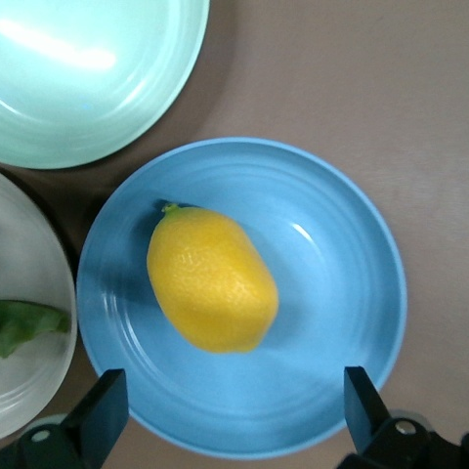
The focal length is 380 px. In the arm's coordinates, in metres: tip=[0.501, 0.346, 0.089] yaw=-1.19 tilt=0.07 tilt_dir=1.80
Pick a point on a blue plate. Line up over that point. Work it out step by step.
Blue plate: at (303, 234)
Spot straight below the gripper: (244, 343)
Offset right in the image ≈ 0.032 m
Offset up in the image ≈ 0.053 m
Image right, in the arm's axes = (cos(yaw), sin(yaw)) = (cos(-1.19), sin(-1.19)) = (0.372, -0.928)
Image up, in the arm's axes = (-sin(yaw), cos(yaw)) = (0.928, 0.372)
Move = offset right * image right + offset up * image up = 0.032 * (0.372, -0.928) + 0.053 * (0.928, 0.372) = (0.061, -0.010) m
Target = tip + move = (0.501, 0.346) + (0.061, -0.010) = (0.562, 0.336) m
Length of the move = sqrt(0.061^2 + (-0.010)^2) = 0.062 m
Lined up already (within 0.02 m)? 0.062 >= 0.02, so no
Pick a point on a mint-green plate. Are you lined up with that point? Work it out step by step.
Mint-green plate: at (55, 50)
Spot straight below the gripper: (244, 343)
Offset right in the image ≈ -0.117 m
Offset up in the image ≈ 0.165 m
Image right, in the arm's axes = (cos(yaw), sin(yaw)) = (cos(-1.19), sin(-1.19)) = (0.372, -0.928)
Image up, in the arm's axes = (-sin(yaw), cos(yaw)) = (0.928, 0.372)
Move = offset right * image right + offset up * image up = -0.117 * (0.372, -0.928) + 0.165 * (0.928, 0.372) = (0.110, 0.170) m
Target = tip + move = (0.501, 0.346) + (0.110, 0.170) = (0.611, 0.516) m
Length of the move = sqrt(0.110^2 + 0.170^2) = 0.202 m
Lined up (within 0.02 m)? 0.202 >= 0.02, so no
